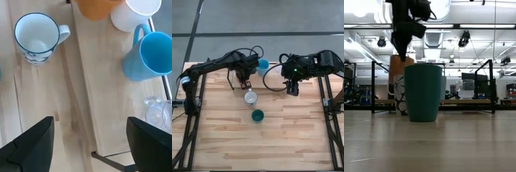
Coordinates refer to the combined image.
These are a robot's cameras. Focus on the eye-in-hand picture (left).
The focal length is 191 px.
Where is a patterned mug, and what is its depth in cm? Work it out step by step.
Position in the image: (36, 37)
Opposite edges: (19, 18), (54, 50)
Size in the image = sqrt((54 - 19)^2 + (50 - 18)^2) = 47 px
True size ≈ 8.9 cm
Distance = focal length * true size / size in the image = 191 * 8.9 / 47 = 36.2 cm
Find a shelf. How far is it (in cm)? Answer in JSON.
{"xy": [105, 99], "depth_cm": 43.1}
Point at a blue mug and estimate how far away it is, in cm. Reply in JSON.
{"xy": [153, 55], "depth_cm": 41.9}
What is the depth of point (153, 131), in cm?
8.6
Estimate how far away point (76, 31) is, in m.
0.447
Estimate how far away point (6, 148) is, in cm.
6.7
